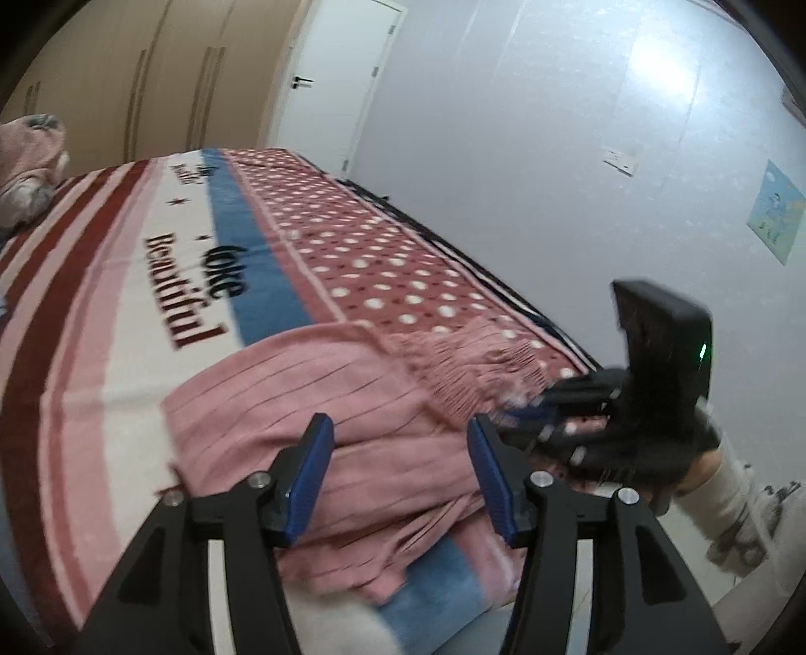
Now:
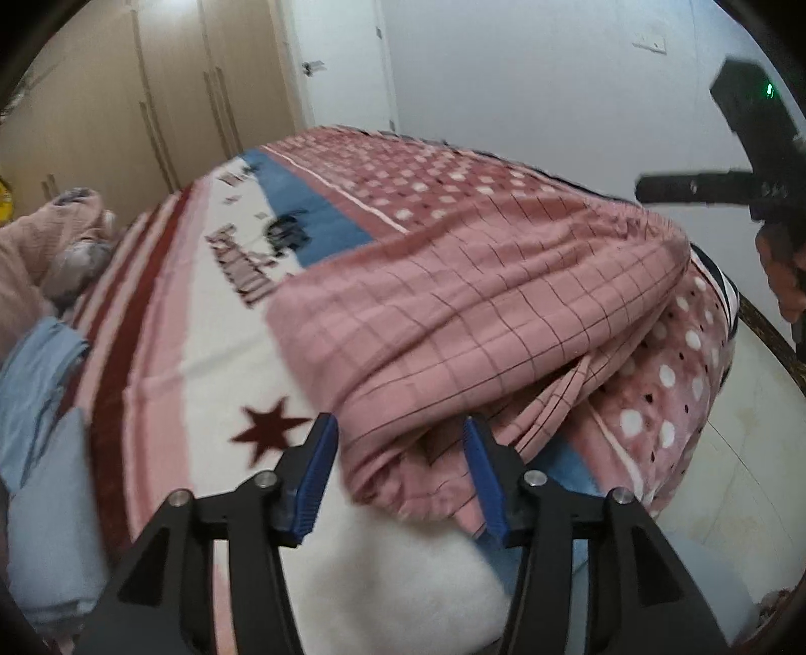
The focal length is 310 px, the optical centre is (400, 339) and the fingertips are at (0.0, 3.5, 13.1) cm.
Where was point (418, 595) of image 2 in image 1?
[331, 646]
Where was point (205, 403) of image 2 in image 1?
[126, 442]
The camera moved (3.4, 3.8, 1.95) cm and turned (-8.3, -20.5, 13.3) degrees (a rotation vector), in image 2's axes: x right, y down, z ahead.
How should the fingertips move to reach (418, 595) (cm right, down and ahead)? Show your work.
Match in image 1: (331, 646)
Lens distortion: too large to triangulate
Depth by eye ~ 11.2 cm
Right of the camera ~ 0.9 cm
Down from the camera ~ 12.4 cm
From the fingertips = (right, down, depth) - fingertips = (0.9, 12.4, 11.2) - (0.0, 3.5, 13.1) = (0.9, 8.9, -1.9) cm
Between the fingers? no
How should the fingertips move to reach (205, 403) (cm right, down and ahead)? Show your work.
Match in image 1: (126, 442)
Lens distortion: too large to triangulate
Depth by eye ~ 19.6 cm
Right of the camera ~ -14.7 cm
Down from the camera ~ 4.8 cm
From the fingertips = (right, down, depth) - fingertips = (-14.7, 4.8, 19.6) - (0.0, 3.5, 13.1) = (-14.7, 1.3, 6.5) cm
Between the fingers? no
